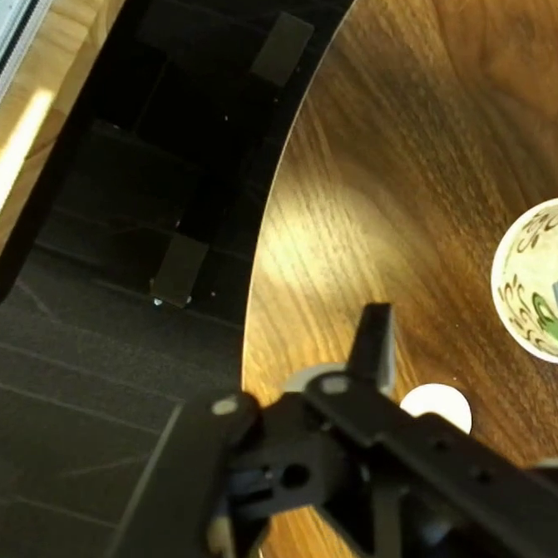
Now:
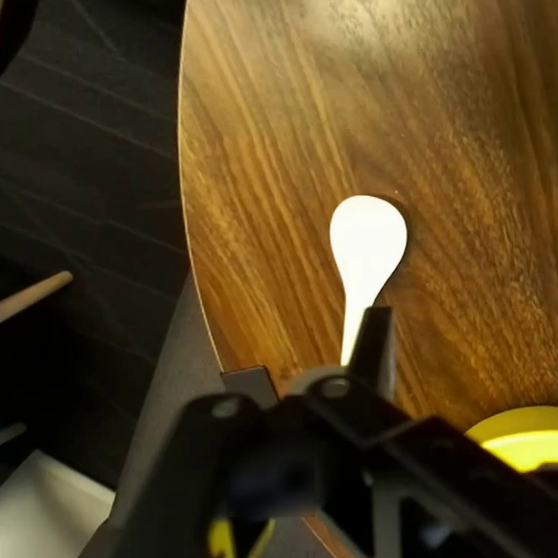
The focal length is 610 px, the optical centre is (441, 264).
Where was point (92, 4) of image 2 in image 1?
[30, 272]
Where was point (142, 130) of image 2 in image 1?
[70, 392]
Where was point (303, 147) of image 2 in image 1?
hidden
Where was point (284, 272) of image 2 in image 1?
hidden
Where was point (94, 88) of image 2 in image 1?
[20, 354]
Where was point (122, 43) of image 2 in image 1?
[58, 306]
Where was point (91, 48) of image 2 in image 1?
[22, 314]
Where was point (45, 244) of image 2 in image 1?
out of view
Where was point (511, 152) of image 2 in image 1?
hidden
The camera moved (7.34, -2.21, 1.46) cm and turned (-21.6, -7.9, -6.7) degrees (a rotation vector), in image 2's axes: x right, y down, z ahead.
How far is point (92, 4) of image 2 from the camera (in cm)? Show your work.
Same point in image 1: (30, 272)
Lens distortion: small
With the camera's turn undone = (30, 272) rotated by (21.6, 7.9, 6.7) degrees = (131, -4)
Parallax in x = 131 - 92 = 39 px
Pixels from centre = 131 - 441 = -310 px
Depth = (focal length * move right - pixels from centre * move ahead) / parallax = (610 * 7.34 - (-310) * 1.46) / 39 = (4477.4 - (-452.6)) / 39 = 4930 / 39 = 126.4 cm
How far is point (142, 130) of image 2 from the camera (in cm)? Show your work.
Same point in image 1: (70, 392)
Lens distortion: small
With the camera's turn undone = (70, 392) rotated by (21.6, 7.9, 6.7) degrees = (177, 122)
Parallax in x = 177 - 142 = 35 px
Pixels from centre = 177 - 441 = -264 px
Depth = (focal length * move right - pixels from centre * move ahead) / parallax = (610 * 7.34 - (-264) * 1.46) / 35 = (4477.4 - (-385.44)) / 35 = 4862.84 / 35 = 138.9 cm
